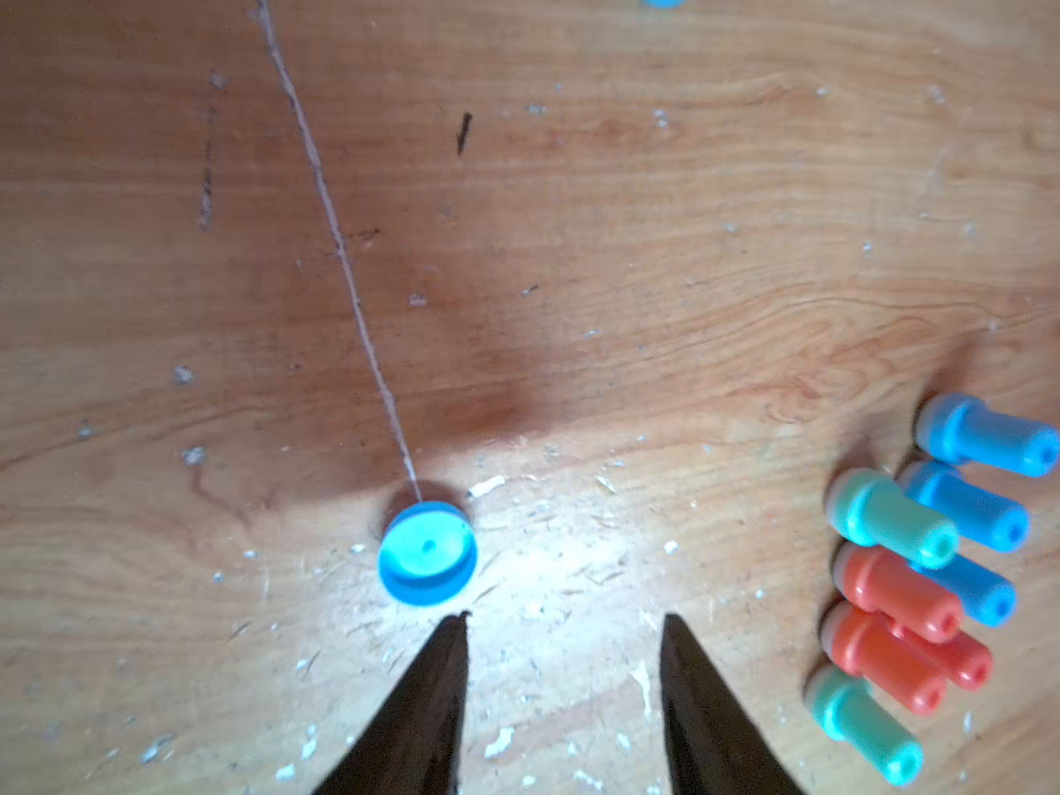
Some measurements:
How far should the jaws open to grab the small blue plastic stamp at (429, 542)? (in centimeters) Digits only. 2.6
